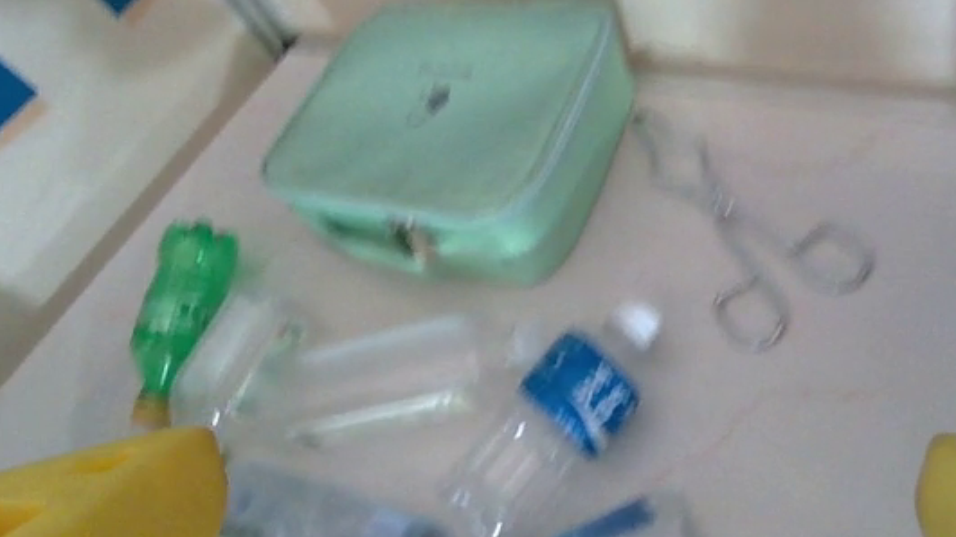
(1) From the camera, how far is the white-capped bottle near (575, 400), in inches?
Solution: 15.5 in
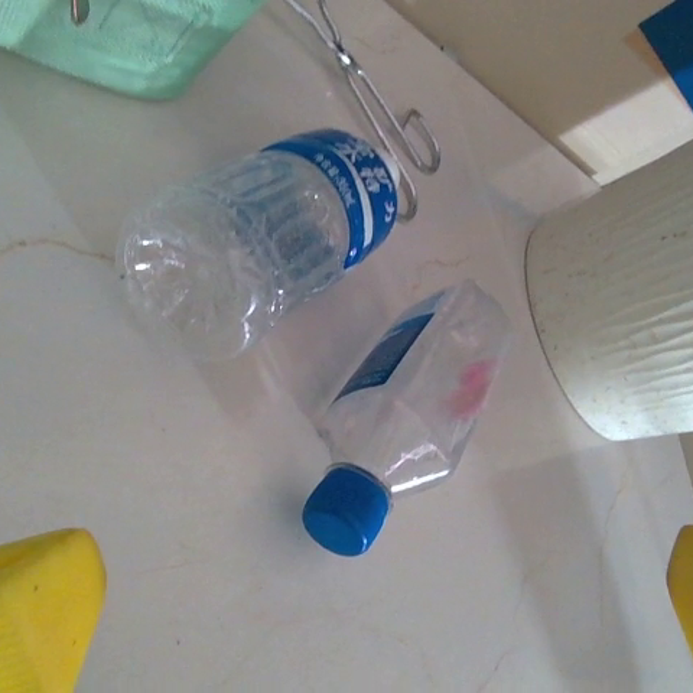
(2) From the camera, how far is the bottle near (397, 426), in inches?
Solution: 9.3 in
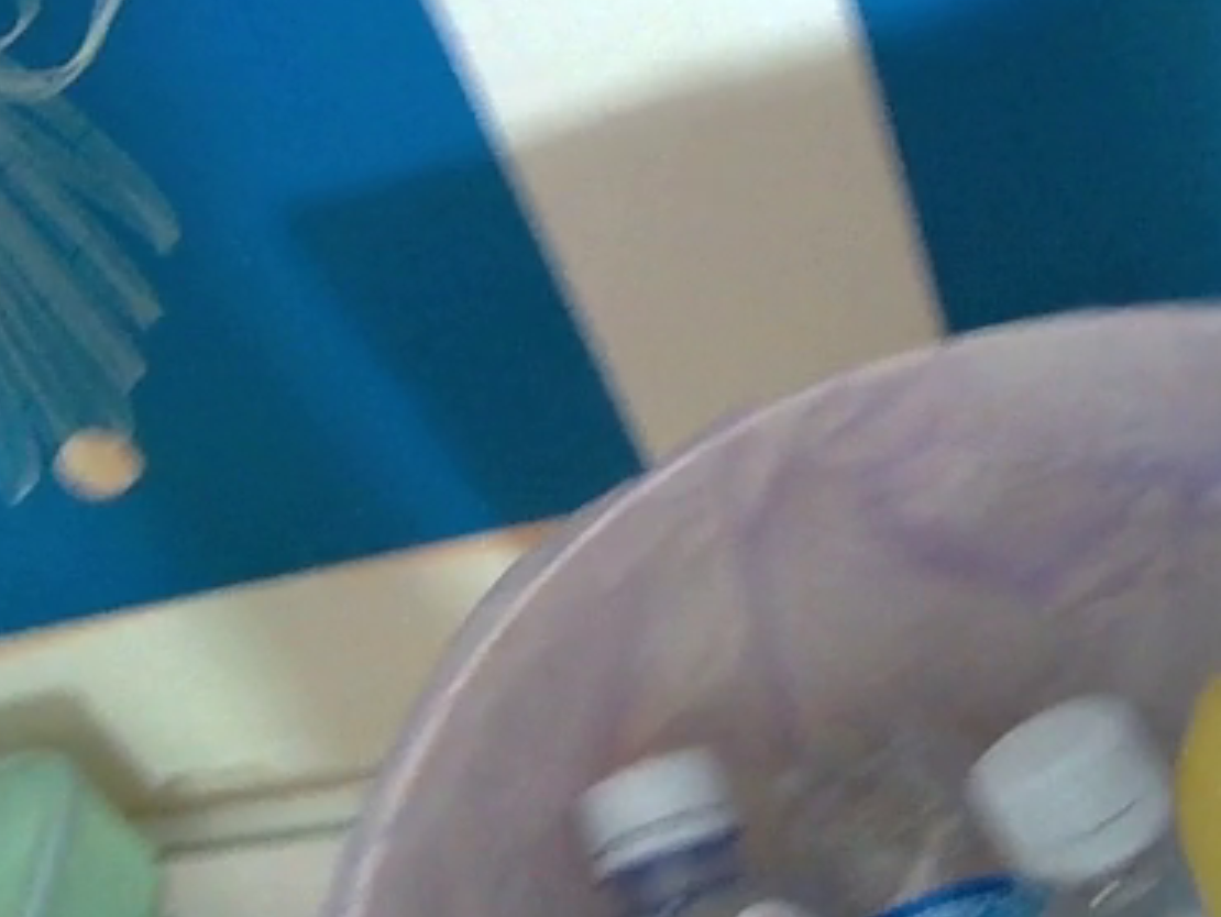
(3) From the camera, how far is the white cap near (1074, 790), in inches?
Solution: 8.9 in
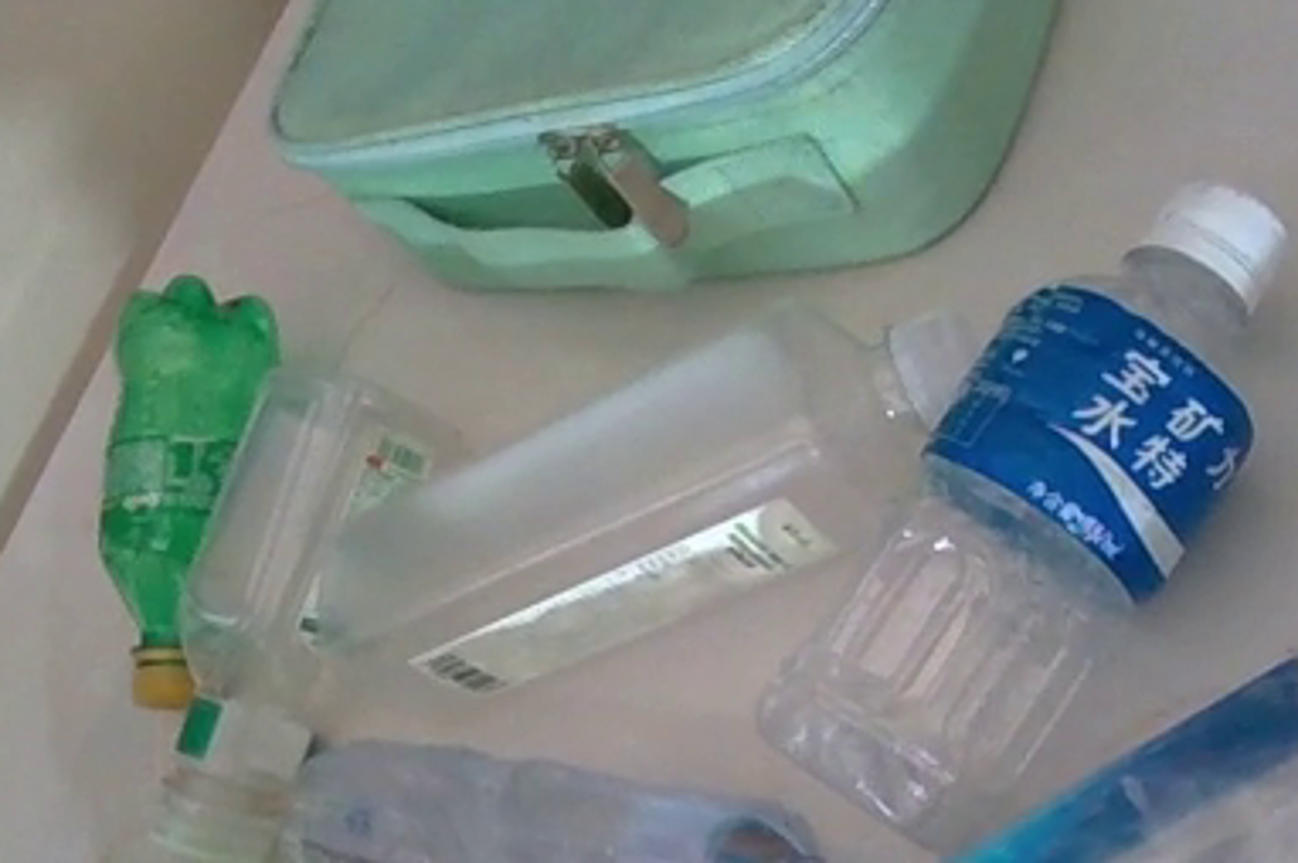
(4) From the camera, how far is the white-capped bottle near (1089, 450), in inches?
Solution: 10.9 in
